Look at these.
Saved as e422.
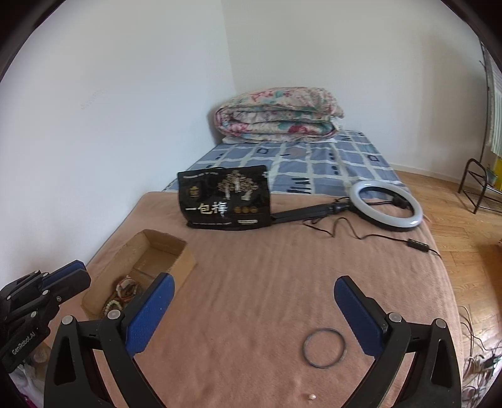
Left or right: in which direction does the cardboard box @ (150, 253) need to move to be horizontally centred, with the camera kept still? Right.
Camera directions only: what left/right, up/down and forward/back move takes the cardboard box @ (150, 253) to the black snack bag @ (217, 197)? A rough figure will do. 17cm right, 14cm up and 3cm forward.
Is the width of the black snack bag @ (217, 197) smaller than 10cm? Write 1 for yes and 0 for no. 0
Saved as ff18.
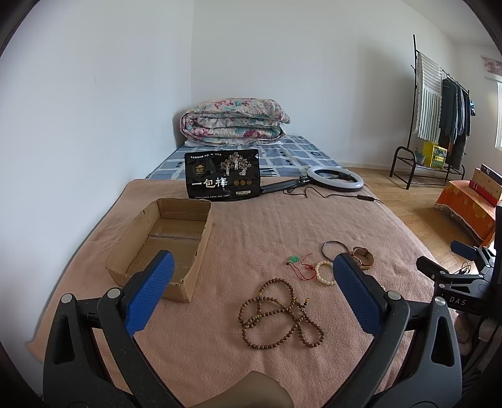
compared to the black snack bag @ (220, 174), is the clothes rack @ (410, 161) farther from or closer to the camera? Farther.
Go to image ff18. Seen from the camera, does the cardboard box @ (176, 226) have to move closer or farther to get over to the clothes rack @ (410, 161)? Farther.
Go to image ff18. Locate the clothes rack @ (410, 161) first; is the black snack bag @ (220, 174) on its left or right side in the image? Left.
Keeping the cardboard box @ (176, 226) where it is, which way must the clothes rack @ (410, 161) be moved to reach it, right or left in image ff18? Left.
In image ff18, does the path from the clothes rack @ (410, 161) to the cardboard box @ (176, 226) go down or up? Down.
